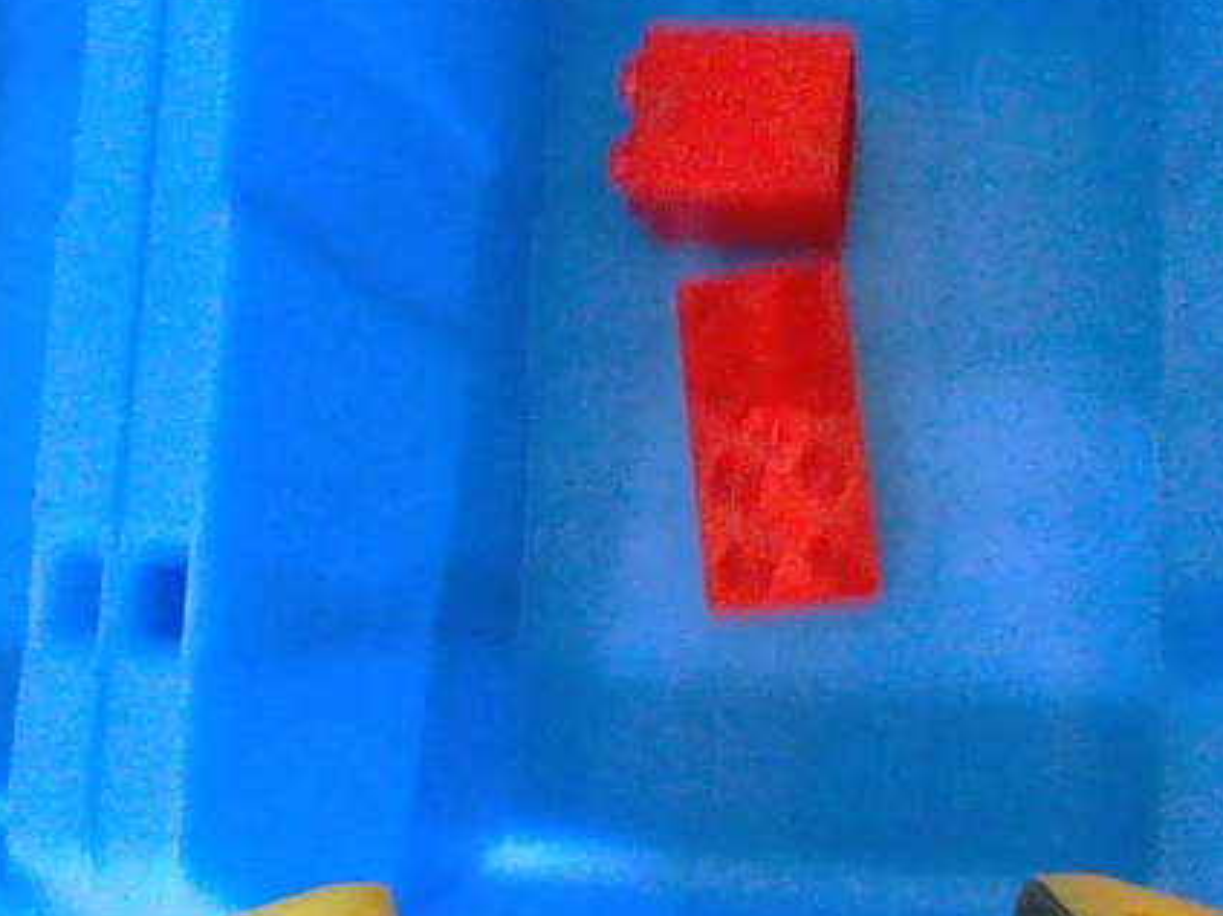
1. Suppose the image is mirrored across its horizontal midline. Is the blue bin near <1212, 258> then left or right of centre?
Options: left | right
right
2. Which side of centre would the blue bin near <1212, 258> appear on in a copy of this photo wrongly mirrored left-to-right twice, right or left?
Options: left | right
right
